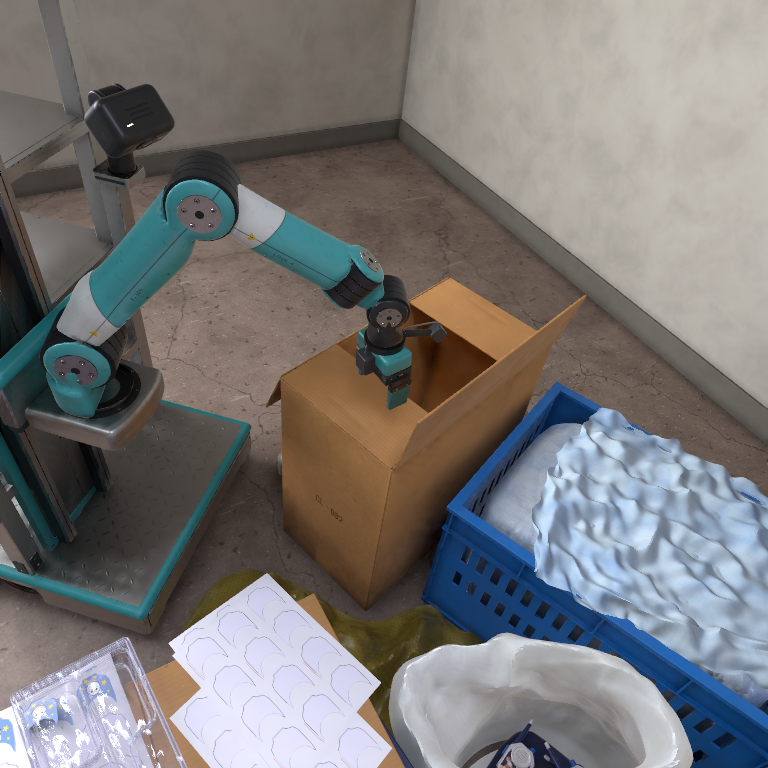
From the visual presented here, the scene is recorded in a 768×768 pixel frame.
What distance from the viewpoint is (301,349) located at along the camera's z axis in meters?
2.081

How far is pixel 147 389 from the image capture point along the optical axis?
1.091m

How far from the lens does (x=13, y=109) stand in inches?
43.19

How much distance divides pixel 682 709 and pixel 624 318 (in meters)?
1.498

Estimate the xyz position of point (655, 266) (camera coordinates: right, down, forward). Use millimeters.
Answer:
(940, -407, 2171)

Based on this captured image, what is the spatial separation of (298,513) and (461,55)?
85.82 inches

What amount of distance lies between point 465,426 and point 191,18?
212.6 centimetres

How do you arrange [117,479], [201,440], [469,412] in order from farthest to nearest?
[201,440]
[117,479]
[469,412]

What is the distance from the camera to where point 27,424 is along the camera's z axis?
1.063 m

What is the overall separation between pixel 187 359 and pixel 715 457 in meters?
1.676

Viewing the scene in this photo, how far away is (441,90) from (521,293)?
113.1 centimetres

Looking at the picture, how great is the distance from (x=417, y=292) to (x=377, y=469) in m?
1.356

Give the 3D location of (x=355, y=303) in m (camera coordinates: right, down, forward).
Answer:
(-0.043, -0.121, 0.945)

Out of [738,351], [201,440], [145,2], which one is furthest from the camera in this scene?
[145,2]

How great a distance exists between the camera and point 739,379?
2023mm

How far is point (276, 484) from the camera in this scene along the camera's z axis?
1.697 m

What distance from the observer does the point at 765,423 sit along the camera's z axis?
1.978 meters

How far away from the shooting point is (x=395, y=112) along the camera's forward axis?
319.3 centimetres

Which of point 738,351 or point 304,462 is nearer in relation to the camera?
point 304,462

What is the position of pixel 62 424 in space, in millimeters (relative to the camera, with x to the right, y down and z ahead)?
(-527, 66, 1028)

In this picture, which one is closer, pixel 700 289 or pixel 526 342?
pixel 526 342

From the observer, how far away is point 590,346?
225.0 centimetres

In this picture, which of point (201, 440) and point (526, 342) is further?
point (201, 440)
